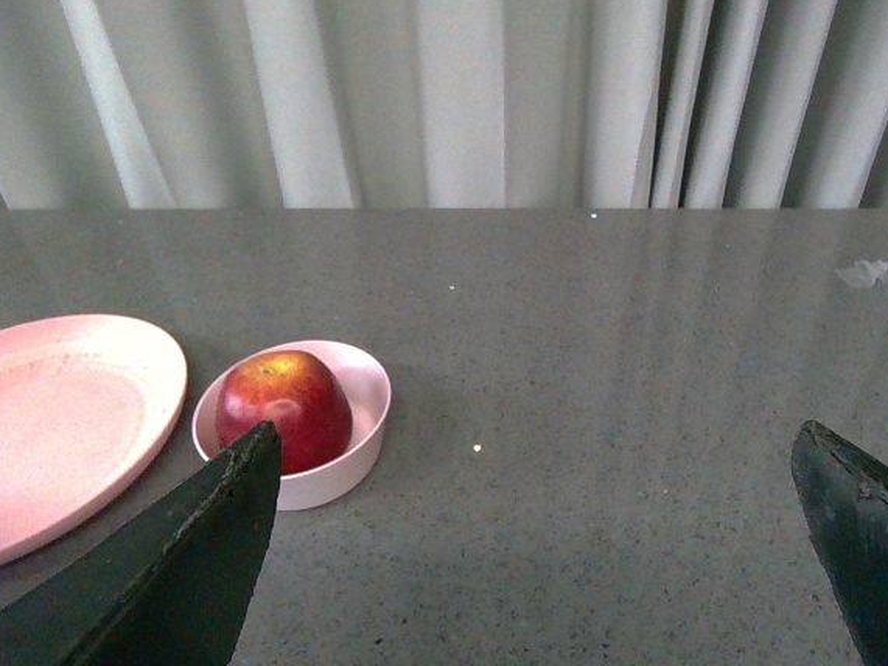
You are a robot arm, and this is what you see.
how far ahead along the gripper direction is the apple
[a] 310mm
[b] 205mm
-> b
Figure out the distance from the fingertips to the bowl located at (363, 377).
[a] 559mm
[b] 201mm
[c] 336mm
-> c
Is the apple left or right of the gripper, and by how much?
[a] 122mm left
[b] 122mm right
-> a
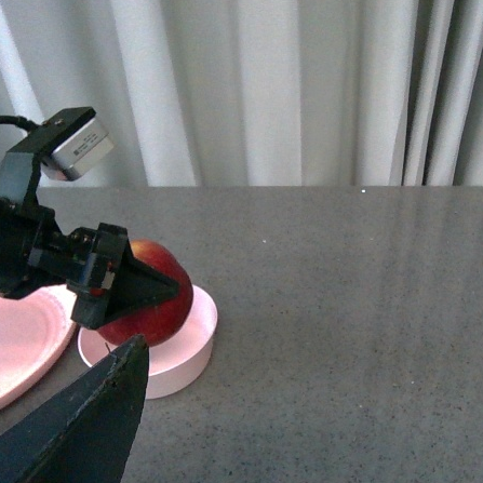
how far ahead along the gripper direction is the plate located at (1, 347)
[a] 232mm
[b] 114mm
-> a
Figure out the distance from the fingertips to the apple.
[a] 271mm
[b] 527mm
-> a
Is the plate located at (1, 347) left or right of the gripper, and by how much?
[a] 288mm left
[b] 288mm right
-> a
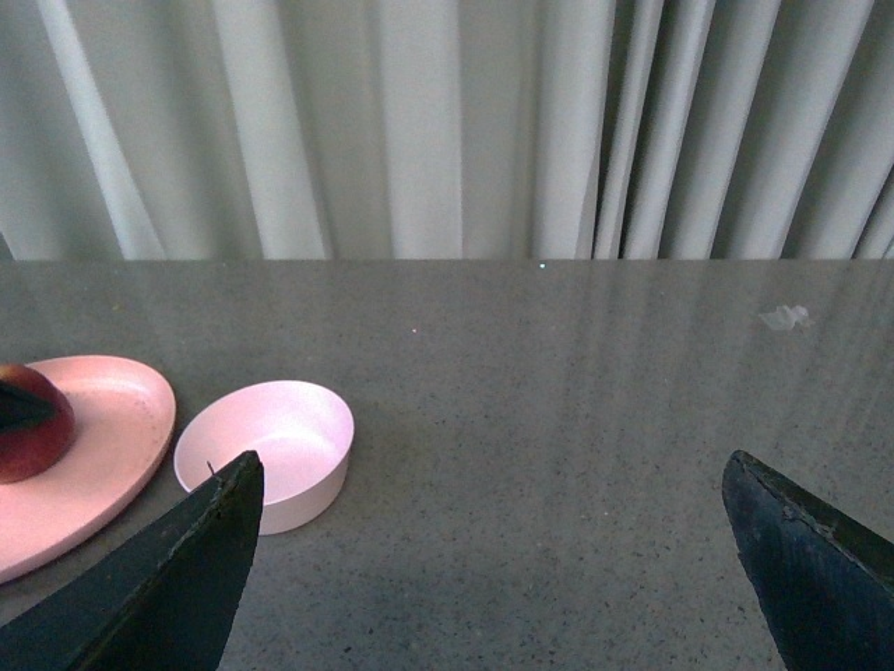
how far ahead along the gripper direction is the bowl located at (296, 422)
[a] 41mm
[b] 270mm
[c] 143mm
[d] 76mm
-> b
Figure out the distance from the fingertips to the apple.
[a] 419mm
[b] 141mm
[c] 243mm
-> a
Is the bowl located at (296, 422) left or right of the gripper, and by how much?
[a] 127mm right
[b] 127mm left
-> b
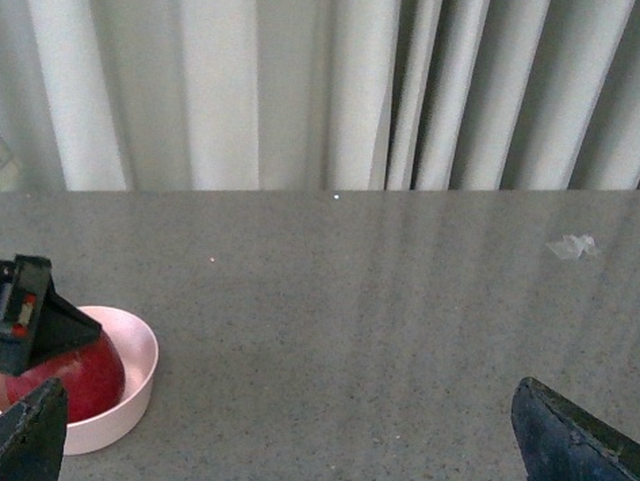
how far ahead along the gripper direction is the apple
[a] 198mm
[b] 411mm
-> a
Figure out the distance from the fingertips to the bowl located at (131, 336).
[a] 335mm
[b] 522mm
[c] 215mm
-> a
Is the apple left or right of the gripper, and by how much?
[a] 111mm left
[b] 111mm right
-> a
